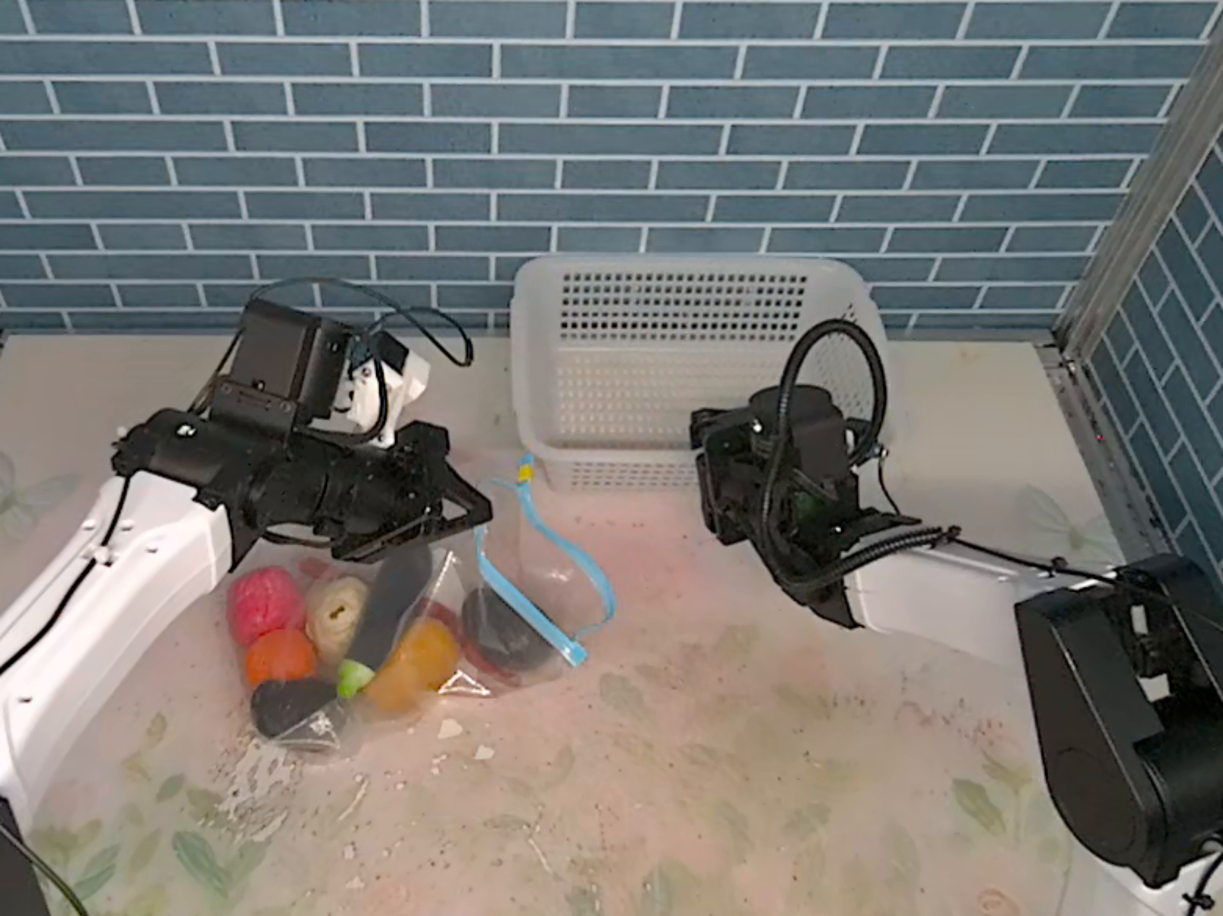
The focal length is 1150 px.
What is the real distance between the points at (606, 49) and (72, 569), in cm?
70.0
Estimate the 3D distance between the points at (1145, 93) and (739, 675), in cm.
64.9
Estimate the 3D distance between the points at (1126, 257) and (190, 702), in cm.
101.6
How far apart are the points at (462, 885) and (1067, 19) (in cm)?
87.3
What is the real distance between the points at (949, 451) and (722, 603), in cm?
32.4
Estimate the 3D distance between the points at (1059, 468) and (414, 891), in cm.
75.3
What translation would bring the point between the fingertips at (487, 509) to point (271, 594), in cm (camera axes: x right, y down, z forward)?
-17.9, 7.9, 15.0
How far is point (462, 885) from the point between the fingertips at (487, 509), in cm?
29.5
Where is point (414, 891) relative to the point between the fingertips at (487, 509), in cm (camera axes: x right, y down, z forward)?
-5.5, 29.0, 5.7
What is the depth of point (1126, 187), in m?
1.134
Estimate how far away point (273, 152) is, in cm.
109.4
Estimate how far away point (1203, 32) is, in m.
1.009
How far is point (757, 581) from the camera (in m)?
1.046
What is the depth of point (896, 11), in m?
0.983
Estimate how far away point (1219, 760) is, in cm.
52.2
